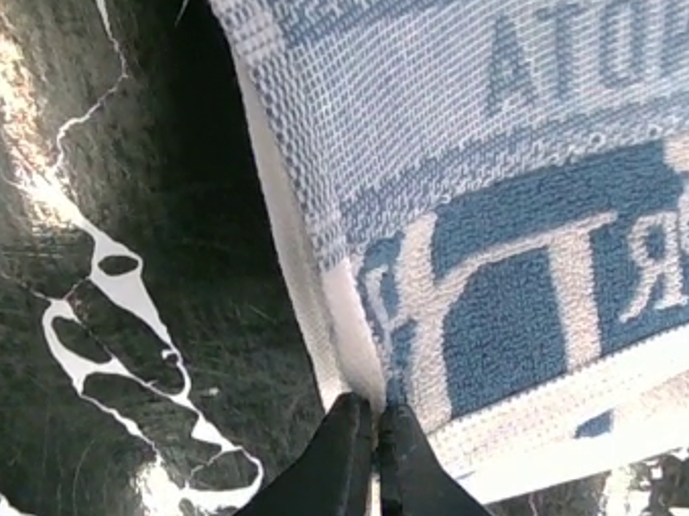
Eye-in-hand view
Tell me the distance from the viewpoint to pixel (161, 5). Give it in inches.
Somewhere near 5.5 in.
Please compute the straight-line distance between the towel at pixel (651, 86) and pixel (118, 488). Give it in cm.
Roughly 14.8 cm.
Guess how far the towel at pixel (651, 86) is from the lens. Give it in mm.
Depth: 153 mm.
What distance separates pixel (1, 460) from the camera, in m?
Around 0.178 m.
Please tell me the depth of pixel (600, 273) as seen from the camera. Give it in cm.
Close to 16.8 cm.
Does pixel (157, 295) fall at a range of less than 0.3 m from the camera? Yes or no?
yes
